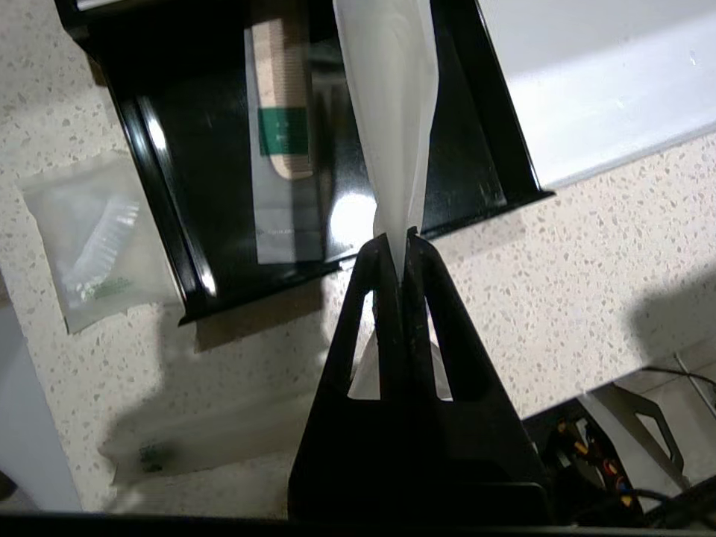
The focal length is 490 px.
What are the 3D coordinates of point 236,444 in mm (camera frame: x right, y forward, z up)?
(-70, 276, -101)

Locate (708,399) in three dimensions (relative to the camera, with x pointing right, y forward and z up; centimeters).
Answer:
(95.6, 131.1, -35.7)

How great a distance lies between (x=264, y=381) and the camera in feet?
0.944

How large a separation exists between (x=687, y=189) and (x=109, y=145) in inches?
14.68

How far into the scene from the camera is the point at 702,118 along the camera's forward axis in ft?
1.549

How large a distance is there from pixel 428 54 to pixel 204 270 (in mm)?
193

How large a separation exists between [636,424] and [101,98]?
112.4 centimetres

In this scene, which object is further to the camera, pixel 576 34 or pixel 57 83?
pixel 576 34

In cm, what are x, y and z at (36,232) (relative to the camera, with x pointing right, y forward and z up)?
(-19.0, 28.4, 2.1)

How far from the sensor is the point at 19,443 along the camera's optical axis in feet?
1.588

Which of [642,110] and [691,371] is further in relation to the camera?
[691,371]

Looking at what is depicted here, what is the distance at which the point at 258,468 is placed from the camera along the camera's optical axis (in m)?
0.280

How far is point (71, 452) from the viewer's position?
0.899 ft

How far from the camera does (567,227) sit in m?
0.314

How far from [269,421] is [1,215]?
20.0 centimetres

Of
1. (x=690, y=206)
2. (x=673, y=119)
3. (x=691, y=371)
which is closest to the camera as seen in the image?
(x=690, y=206)

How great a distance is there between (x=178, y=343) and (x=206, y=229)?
6.9cm

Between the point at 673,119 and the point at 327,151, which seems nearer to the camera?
the point at 327,151

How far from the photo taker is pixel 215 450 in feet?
0.900

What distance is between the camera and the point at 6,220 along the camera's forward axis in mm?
284

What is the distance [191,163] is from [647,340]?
308 millimetres

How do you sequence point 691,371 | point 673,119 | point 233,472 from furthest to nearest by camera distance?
1. point 691,371
2. point 673,119
3. point 233,472

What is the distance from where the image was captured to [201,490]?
0.278 m
